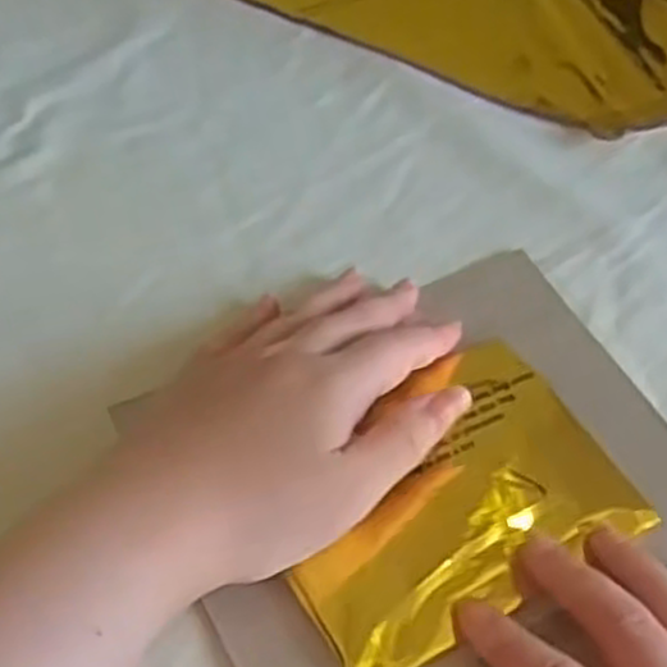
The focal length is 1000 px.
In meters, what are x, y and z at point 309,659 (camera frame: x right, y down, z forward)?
(-0.008, 0.109, 0.326)

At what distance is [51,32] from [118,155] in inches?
3.82

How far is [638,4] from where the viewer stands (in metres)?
0.57

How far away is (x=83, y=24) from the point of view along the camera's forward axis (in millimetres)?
556

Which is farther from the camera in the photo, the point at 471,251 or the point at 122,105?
the point at 122,105

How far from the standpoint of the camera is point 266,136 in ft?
1.66

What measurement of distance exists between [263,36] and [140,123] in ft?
0.29

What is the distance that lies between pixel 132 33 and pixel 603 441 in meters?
0.33

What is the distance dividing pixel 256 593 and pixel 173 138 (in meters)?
0.25

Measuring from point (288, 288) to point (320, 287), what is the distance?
0.01 metres

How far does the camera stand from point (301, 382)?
35.0 centimetres

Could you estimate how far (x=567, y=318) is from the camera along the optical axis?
42.9 centimetres

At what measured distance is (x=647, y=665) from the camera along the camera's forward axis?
30.2 cm

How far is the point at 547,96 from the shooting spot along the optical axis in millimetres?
526

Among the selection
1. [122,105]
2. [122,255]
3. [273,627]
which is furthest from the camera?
[122,105]

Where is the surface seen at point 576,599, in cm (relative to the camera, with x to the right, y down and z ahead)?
(8.1, 8.8, 32.1)

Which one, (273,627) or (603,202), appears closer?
(273,627)

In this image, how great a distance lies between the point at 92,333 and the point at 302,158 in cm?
13.7

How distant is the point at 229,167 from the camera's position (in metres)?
0.49

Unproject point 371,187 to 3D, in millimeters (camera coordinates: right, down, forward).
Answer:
(19, -66, 484)

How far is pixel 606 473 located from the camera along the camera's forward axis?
0.37 m

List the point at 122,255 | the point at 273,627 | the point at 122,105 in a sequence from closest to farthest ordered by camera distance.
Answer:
the point at 273,627 → the point at 122,255 → the point at 122,105

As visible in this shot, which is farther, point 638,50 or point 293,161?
point 638,50
